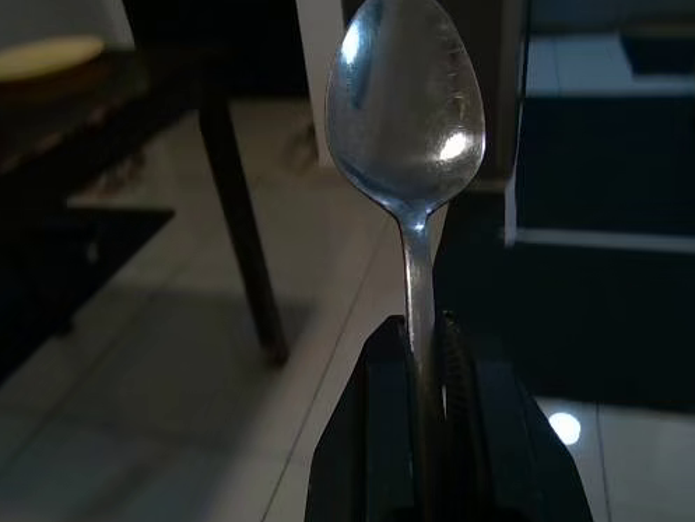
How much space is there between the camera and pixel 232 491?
960 millimetres

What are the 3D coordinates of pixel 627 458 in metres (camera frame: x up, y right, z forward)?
(-0.320, 0.454, 0.909)

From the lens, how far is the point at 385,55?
4.94 inches

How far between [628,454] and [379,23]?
0.979 m

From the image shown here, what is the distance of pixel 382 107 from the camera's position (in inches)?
4.87

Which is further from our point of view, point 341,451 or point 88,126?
point 88,126

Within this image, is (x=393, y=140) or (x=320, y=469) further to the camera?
(x=393, y=140)

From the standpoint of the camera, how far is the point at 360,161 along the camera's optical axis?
0.125m

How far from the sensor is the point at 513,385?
7.9 cm

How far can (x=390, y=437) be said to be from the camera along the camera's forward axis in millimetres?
72

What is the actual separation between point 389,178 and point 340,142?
0.015 meters

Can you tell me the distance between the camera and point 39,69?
0.817 metres

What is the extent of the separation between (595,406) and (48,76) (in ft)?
3.368

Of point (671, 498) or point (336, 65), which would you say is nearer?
point (336, 65)

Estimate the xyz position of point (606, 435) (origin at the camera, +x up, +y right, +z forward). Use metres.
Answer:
(-0.295, 0.436, 0.947)

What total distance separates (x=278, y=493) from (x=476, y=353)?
94.8cm

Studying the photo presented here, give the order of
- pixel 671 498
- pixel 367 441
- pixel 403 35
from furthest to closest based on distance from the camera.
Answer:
1. pixel 671 498
2. pixel 403 35
3. pixel 367 441

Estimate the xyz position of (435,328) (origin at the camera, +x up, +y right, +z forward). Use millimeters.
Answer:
(-12, 15, 100)

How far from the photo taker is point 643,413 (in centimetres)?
97.1

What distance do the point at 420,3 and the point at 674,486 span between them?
97.0 cm

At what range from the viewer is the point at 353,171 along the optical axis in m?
0.127

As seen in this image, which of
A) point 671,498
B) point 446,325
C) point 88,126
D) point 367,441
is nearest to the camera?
point 367,441
